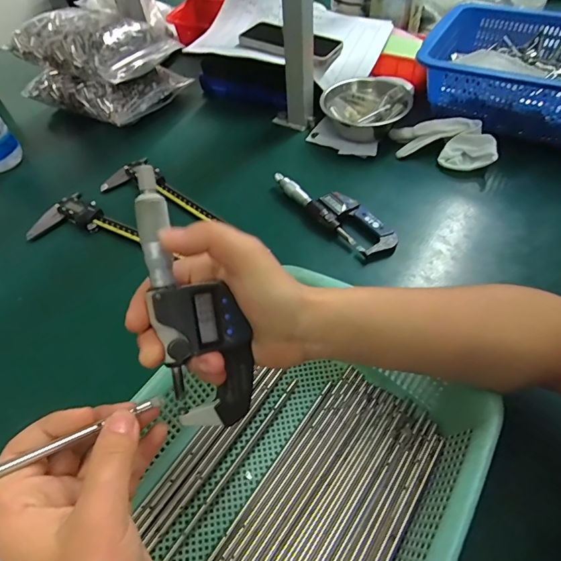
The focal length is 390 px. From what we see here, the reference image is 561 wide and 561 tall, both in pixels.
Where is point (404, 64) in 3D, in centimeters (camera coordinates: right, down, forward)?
(20.2, -35.1, 63.0)

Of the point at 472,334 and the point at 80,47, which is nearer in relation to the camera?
the point at 472,334

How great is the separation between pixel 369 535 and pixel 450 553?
0.071 metres

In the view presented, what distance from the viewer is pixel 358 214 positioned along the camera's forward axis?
46.9 cm

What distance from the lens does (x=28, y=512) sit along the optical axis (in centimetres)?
17.0

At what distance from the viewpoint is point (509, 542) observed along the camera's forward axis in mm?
274

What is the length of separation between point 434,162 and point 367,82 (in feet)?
0.512

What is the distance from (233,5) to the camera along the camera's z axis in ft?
2.278

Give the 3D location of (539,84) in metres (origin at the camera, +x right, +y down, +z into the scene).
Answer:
(0.310, -0.234, 0.463)

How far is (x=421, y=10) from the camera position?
705 mm

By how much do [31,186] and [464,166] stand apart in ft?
2.238

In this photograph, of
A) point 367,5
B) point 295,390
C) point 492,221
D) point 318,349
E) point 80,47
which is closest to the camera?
point 318,349

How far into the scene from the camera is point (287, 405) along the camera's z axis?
0.346 m

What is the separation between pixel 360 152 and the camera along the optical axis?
0.554 m

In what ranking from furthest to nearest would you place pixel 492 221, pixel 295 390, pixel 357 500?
1. pixel 492 221
2. pixel 295 390
3. pixel 357 500

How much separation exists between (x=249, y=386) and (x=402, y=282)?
243mm

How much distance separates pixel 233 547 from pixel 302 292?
199 millimetres

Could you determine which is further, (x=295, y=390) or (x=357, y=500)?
(x=295, y=390)

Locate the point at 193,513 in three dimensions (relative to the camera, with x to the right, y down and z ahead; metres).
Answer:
(-0.067, 0.179, 0.299)

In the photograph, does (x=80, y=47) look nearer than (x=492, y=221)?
No

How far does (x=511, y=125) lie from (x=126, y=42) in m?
0.583

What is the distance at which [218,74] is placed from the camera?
0.680m

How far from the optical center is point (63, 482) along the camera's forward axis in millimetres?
193
